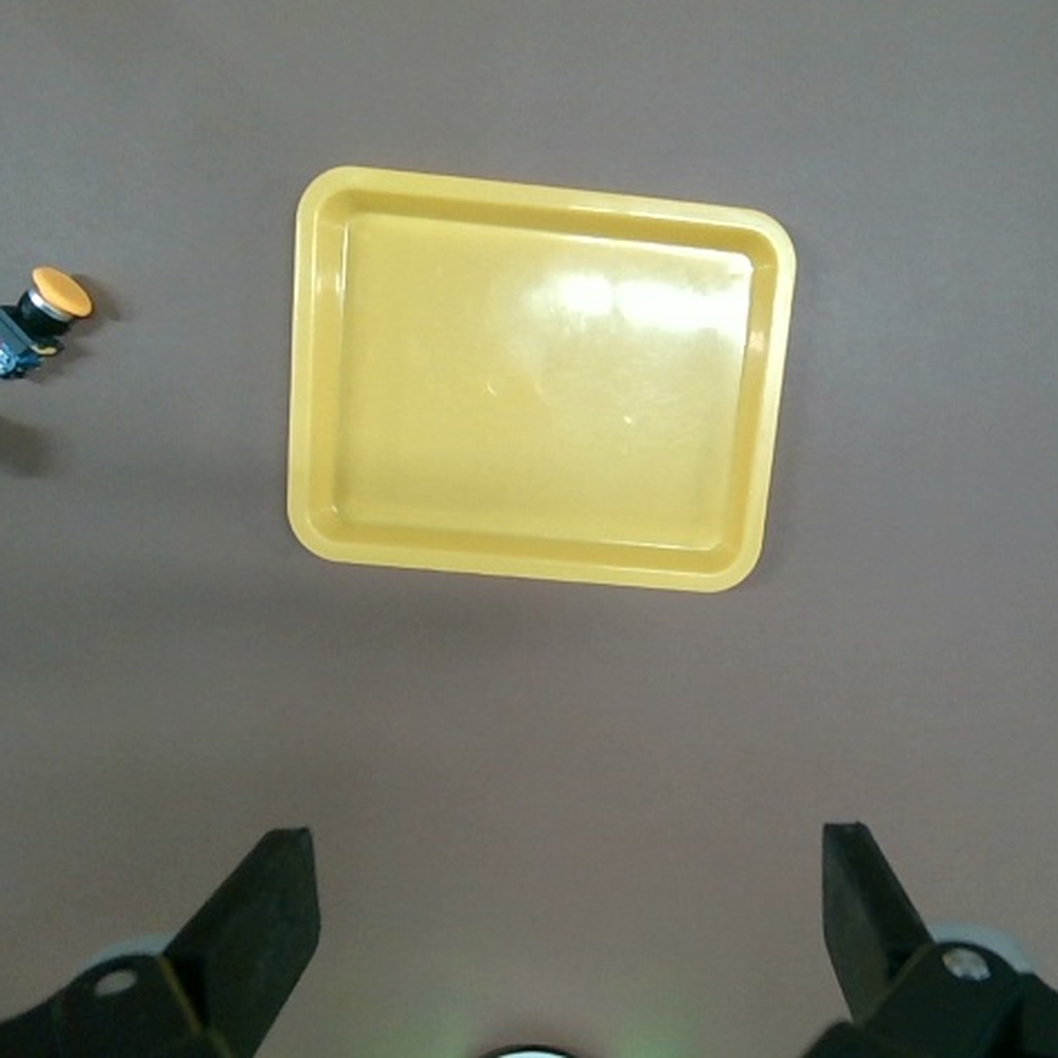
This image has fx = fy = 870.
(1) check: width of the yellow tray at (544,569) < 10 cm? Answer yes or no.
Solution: no
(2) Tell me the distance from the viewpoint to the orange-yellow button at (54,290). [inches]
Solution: Measured from the camera, the orange-yellow button at (54,290) is 22.1 in away.
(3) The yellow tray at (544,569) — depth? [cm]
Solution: Looking through the camera, the yellow tray at (544,569) is about 61.3 cm away.
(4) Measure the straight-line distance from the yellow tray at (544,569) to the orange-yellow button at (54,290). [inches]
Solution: The distance separating the yellow tray at (544,569) and the orange-yellow button at (54,290) is roughly 14.6 in.
